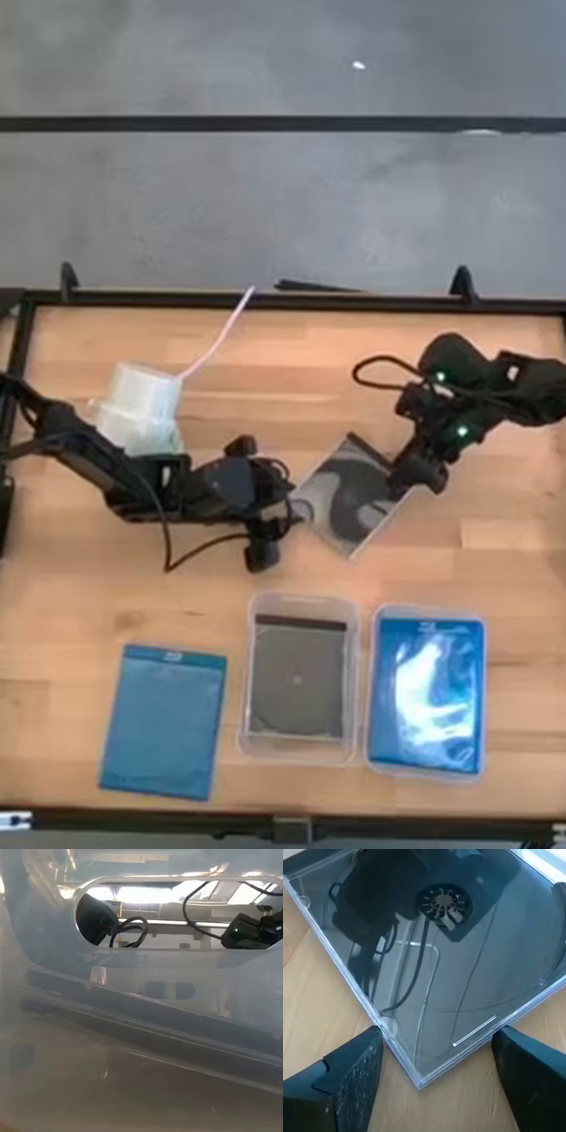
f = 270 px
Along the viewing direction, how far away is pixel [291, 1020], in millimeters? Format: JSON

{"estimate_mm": 104}

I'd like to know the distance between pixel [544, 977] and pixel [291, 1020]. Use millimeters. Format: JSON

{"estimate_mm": 106}

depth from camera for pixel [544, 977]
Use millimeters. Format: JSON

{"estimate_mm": 119}

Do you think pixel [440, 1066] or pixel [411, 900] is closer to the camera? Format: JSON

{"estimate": "pixel [440, 1066]"}

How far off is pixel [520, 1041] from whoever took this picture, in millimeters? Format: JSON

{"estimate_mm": 89}

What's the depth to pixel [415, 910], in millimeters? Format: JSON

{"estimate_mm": 141}

